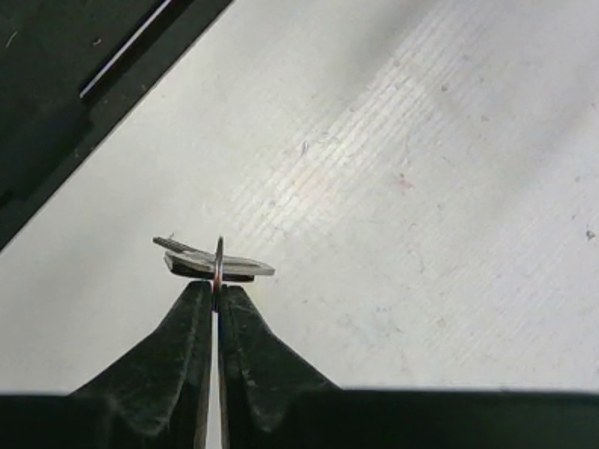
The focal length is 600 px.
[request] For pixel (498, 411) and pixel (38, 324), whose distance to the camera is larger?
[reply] pixel (38, 324)
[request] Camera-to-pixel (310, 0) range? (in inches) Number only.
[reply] 11.7
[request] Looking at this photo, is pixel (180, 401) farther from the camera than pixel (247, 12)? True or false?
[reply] false
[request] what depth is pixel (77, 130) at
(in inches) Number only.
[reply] 11.1
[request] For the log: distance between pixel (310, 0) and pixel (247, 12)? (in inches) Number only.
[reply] 1.3
